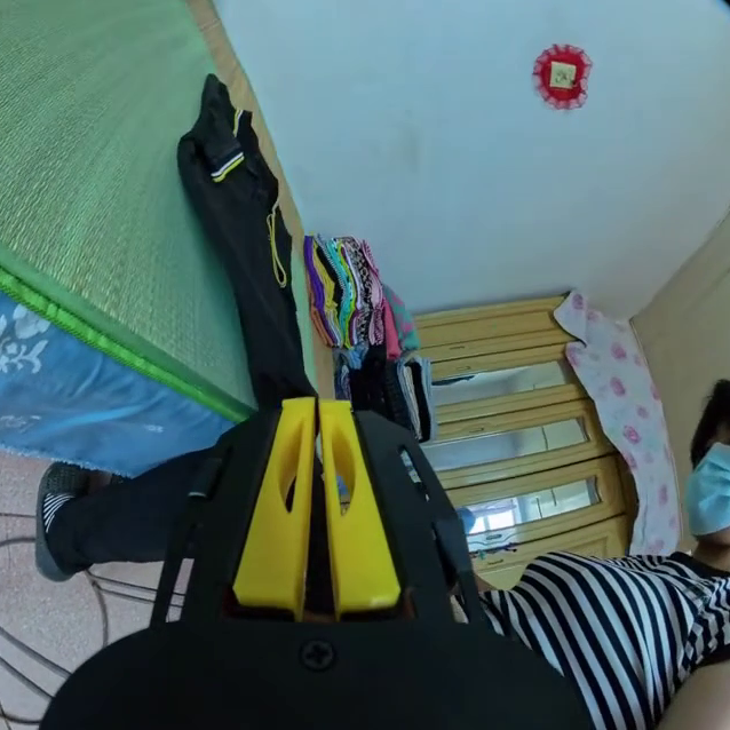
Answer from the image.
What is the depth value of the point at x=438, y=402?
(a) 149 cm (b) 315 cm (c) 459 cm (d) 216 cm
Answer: (d) 216 cm
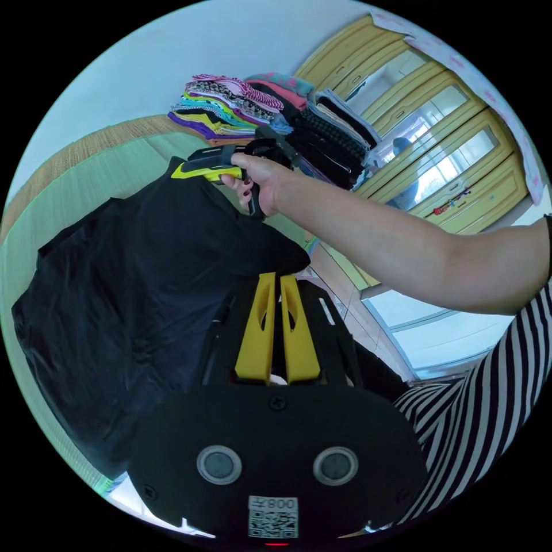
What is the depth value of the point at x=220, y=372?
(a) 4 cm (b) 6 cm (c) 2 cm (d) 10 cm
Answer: (b) 6 cm
